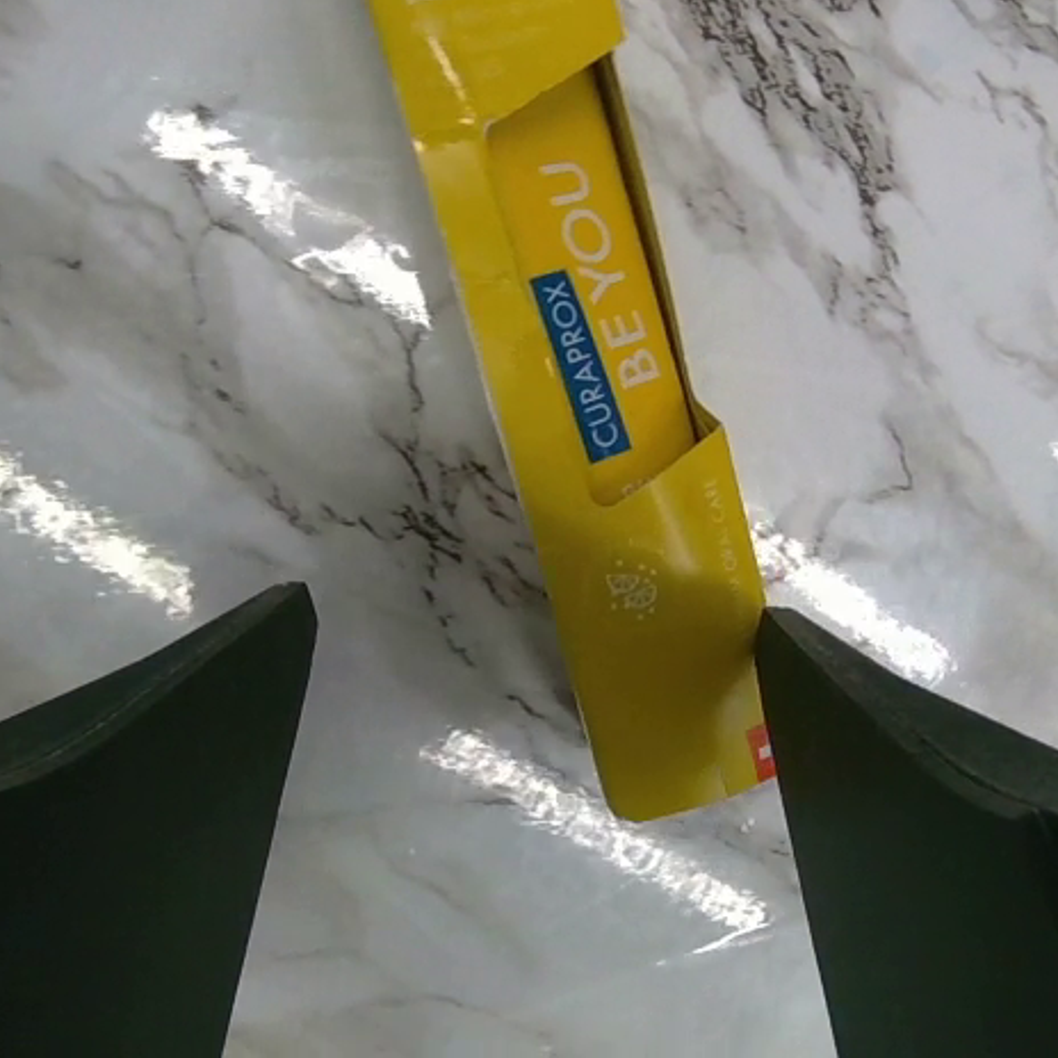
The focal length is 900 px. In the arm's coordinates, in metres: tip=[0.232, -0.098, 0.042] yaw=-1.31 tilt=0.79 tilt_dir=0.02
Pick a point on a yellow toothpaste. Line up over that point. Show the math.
Yellow toothpaste: at (552, 151)
Spot straight below the gripper: (495, 598)
Error right in the image ≈ 0.006 m
Error up in the image ≈ 0.078 m
Image right, in the arm's axes = (cos(yaw), sin(yaw)) = (cos(-1.31), sin(-1.31)) = (0.258, -0.966)
Image up, in the arm's axes = (-sin(yaw), cos(yaw)) = (0.966, 0.258)
Move = error right × image right + error up × image up = 0.006 × (0.258, -0.966) + 0.078 × (0.966, 0.258) = (0.077, 0.014) m
Target = tip + move = (0.232, -0.098) + (0.077, 0.014) = (0.309, -0.084) m
Distance to move = √(0.077² + 0.014²) = 0.078 m
Lined up to begin with (within 0.02 m)? 0.078 ≥ 0.02, so no
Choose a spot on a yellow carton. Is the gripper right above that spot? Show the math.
Yellow carton: at (498, 49)
Spot straight below the gripper: (495, 598)
Error right in the image ≈ -0.004 m
Error up in the image ≈ 0.091 m
Image right, in the arm's axes = (cos(yaw), sin(yaw)) = (cos(-1.31), sin(-1.31)) = (0.258, -0.966)
Image up, in the arm's axes = (-sin(yaw), cos(yaw)) = (0.966, 0.258)
Move = error right × image right + error up × image up = -0.004 × (0.258, -0.966) + 0.091 × (0.966, 0.258) = (0.087, 0.027) m
Target = tip + move = (0.232, -0.098) + (0.087, 0.027) = (0.319, -0.071) m
Distance to move = √(0.087² + 0.027²) = 0.091 m
Lined up (within 0.02 m)? 0.091 ≥ 0.02, so no
